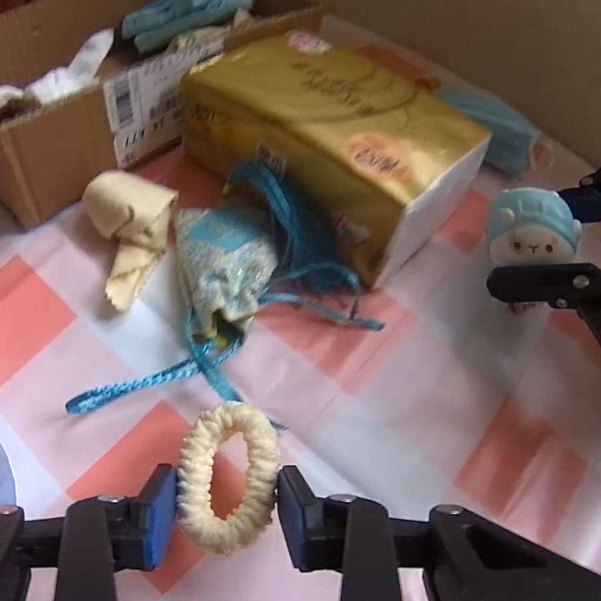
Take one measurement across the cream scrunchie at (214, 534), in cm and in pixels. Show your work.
Actual size ≈ 4.9 cm
Opposite edges: (221, 554), (234, 402)
Apparent size = √((234 - 221)² + (554 - 402)²) = 153 px
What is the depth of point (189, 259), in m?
0.209
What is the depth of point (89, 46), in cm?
24.8
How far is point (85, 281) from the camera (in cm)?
22.6
